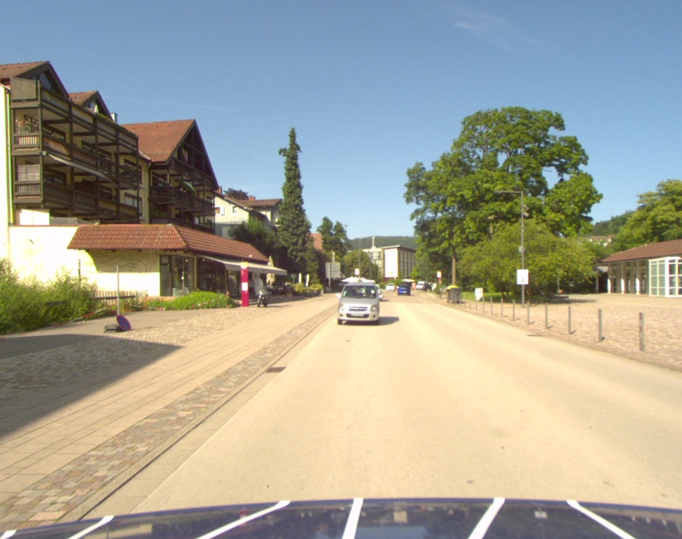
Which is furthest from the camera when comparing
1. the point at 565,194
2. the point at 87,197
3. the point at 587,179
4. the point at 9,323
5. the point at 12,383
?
the point at 587,179

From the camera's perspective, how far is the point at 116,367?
8648 mm

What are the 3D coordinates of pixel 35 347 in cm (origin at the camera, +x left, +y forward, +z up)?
(784, 1101, -202)

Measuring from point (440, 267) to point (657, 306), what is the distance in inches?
1741

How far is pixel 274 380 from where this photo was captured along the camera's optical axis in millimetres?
7777

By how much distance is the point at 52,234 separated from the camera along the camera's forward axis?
24751 mm

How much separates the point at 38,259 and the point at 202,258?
889cm

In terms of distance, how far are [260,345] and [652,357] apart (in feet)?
31.3

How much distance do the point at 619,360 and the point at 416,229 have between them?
182 ft

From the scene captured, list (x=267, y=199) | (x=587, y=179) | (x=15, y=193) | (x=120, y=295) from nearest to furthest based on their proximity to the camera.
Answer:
(x=120, y=295)
(x=15, y=193)
(x=587, y=179)
(x=267, y=199)

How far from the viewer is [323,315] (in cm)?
2121

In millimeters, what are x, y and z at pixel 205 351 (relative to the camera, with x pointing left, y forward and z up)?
(3386, 10574, -2086)

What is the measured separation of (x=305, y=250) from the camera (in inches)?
2202

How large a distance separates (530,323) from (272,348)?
35.8 ft

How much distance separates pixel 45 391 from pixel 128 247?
18.5 metres

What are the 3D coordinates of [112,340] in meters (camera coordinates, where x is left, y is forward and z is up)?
(6.45, 12.05, -2.02)

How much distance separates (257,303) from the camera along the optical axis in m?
26.8

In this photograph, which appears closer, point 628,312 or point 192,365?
point 192,365

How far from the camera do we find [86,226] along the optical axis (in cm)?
2461

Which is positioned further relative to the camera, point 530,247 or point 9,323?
point 530,247

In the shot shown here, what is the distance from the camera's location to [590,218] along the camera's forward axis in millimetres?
39519

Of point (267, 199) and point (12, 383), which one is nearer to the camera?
point (12, 383)

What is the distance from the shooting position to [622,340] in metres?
11.3
